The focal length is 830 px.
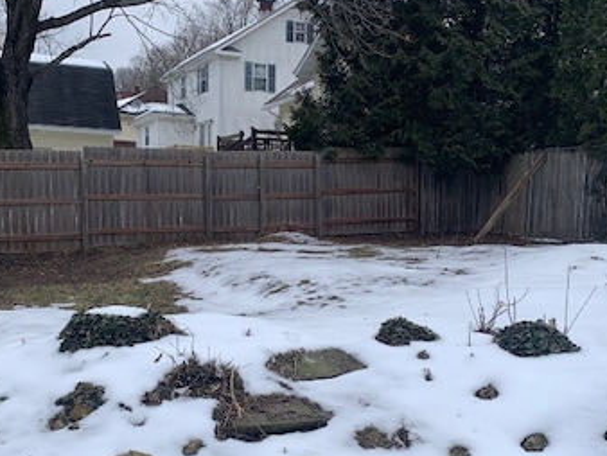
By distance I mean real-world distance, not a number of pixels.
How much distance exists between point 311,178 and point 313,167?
8.7 inches

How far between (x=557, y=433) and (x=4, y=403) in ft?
9.94

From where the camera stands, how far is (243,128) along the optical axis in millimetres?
34710

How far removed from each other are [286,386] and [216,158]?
11768 millimetres

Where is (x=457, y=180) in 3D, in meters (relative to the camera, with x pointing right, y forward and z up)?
(3.20, 17.49, 0.98)

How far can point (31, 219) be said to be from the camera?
572 inches

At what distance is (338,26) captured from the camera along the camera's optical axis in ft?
48.8

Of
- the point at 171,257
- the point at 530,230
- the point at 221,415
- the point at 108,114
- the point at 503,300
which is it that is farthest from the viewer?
the point at 108,114

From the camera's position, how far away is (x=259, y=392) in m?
4.39

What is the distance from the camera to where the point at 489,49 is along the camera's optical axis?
1545cm

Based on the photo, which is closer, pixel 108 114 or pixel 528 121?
pixel 528 121

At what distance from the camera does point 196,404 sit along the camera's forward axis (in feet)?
14.0

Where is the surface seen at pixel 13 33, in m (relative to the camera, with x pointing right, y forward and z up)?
(-5.02, 14.41, 3.36)

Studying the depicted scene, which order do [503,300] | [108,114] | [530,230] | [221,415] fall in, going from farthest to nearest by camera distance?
1. [108,114]
2. [530,230]
3. [503,300]
4. [221,415]

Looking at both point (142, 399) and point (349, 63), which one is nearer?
point (142, 399)

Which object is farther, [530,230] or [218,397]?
[530,230]

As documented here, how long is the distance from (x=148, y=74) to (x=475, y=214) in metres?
40.9

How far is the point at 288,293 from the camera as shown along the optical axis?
28.7 feet

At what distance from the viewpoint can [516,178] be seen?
53.9ft

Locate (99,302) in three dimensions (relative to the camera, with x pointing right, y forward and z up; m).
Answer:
(-2.30, 9.20, -0.84)

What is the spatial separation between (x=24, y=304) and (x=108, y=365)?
527 cm

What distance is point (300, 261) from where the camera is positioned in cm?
1111

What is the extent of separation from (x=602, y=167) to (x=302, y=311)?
8.49m
